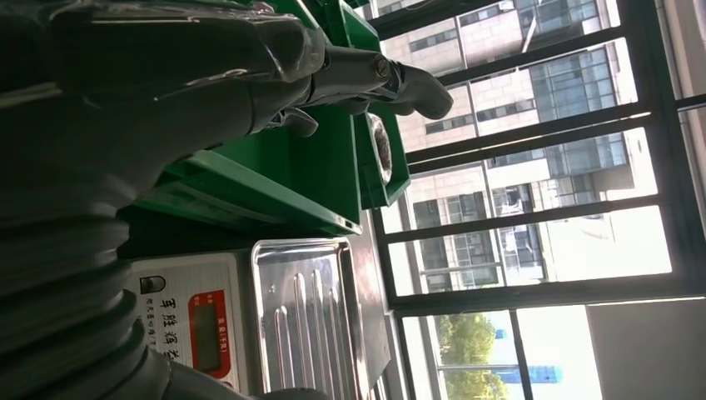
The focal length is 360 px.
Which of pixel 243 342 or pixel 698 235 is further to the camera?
pixel 698 235

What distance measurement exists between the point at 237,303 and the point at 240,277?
2.1cm

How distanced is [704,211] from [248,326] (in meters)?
2.23

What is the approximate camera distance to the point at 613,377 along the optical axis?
187.6 centimetres

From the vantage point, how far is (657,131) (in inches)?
69.29

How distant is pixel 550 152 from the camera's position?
2.02 meters

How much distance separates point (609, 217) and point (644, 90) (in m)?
0.65

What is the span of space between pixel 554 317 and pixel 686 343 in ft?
1.84

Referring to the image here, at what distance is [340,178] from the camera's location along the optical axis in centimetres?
51.2

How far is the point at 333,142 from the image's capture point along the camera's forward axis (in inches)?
21.14

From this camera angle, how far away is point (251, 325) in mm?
296

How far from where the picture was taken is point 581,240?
194.3 centimetres

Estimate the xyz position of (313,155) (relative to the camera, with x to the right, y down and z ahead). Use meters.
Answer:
(-0.058, -0.071, 0.540)

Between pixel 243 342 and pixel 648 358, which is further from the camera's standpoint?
pixel 648 358

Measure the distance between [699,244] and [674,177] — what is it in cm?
32.9

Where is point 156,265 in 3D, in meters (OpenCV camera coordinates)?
(-0.146, 0.046, 0.266)

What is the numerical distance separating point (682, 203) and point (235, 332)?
2.20 meters

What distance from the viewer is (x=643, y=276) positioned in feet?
5.89

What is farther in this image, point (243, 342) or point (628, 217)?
point (628, 217)

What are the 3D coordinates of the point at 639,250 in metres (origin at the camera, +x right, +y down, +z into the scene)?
(1.455, 0.242, 1.806)

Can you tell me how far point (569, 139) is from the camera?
1.96m
